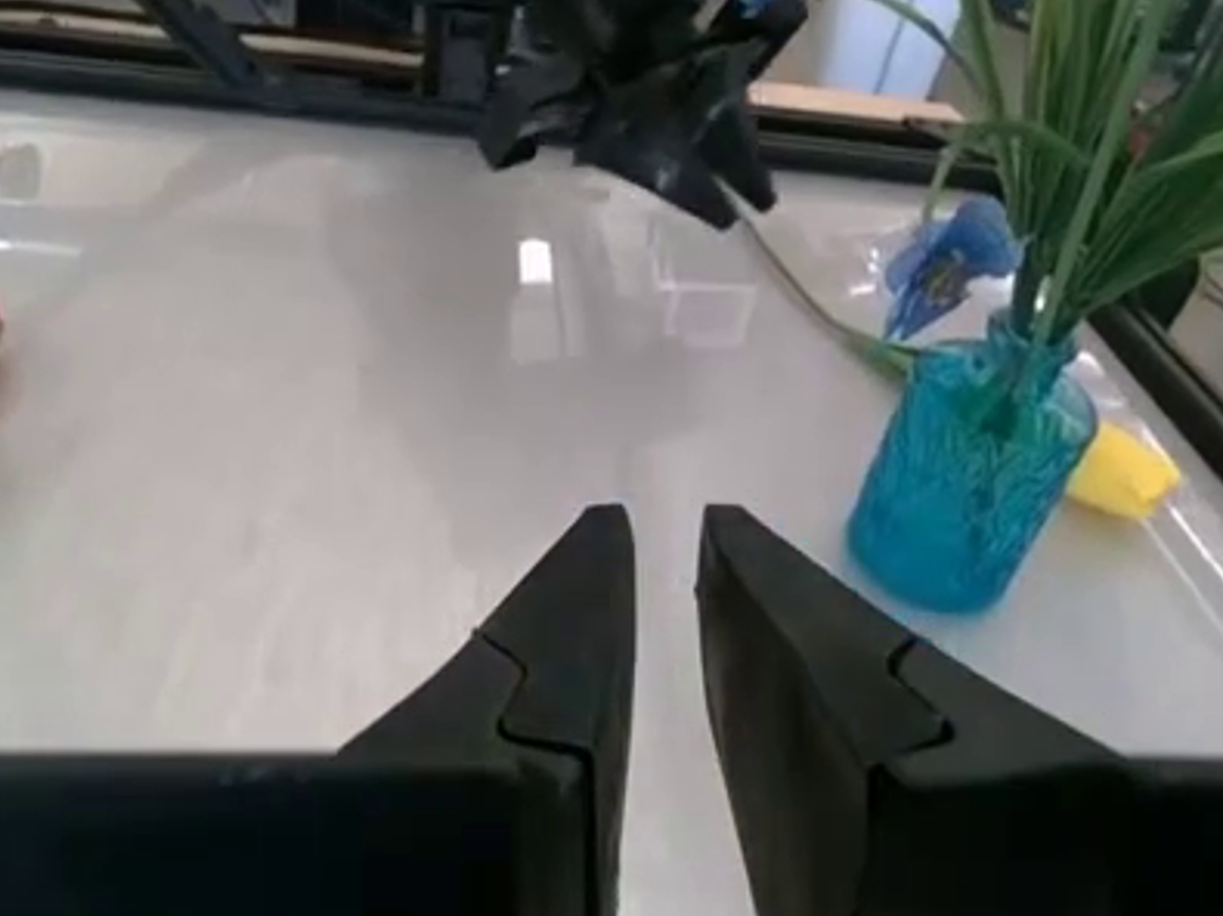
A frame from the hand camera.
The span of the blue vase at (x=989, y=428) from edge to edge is 6.1 centimetres.
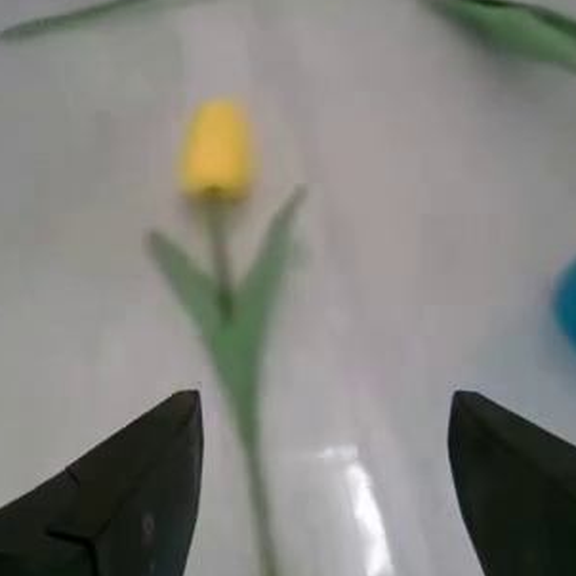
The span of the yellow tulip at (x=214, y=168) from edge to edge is 3.1 centimetres.
